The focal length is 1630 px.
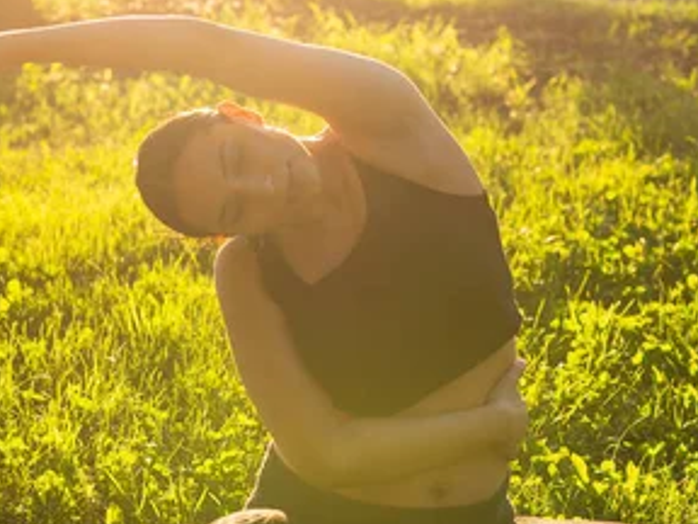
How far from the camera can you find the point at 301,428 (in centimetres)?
357

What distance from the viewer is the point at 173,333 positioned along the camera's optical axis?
564cm

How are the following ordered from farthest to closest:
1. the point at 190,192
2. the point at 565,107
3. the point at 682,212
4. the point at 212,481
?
the point at 565,107 → the point at 682,212 → the point at 212,481 → the point at 190,192

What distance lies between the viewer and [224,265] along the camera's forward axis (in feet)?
11.9

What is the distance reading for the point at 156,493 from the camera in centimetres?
465

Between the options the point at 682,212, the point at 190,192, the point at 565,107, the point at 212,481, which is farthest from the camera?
the point at 565,107

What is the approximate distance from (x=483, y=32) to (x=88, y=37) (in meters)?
7.40

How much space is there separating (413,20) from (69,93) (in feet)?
9.94

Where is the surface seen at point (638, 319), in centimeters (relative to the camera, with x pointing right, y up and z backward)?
(102, -20, -575)

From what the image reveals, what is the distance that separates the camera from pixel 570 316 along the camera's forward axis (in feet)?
19.2

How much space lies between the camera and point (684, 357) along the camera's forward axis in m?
5.52

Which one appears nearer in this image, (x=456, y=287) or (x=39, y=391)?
(x=456, y=287)

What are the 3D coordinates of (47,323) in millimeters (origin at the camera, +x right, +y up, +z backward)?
(-1053, -217, -5732)

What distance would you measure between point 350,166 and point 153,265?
2858mm

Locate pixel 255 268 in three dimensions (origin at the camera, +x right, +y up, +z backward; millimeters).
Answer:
(-206, -14, -3622)

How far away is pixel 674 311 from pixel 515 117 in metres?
2.90

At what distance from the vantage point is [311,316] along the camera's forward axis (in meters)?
3.61

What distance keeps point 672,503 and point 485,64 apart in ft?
17.0

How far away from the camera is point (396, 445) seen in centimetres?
357

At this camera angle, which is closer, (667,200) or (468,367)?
(468,367)

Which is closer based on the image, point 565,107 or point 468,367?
point 468,367

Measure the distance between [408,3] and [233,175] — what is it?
27.6 feet

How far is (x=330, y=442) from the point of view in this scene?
11.7 feet
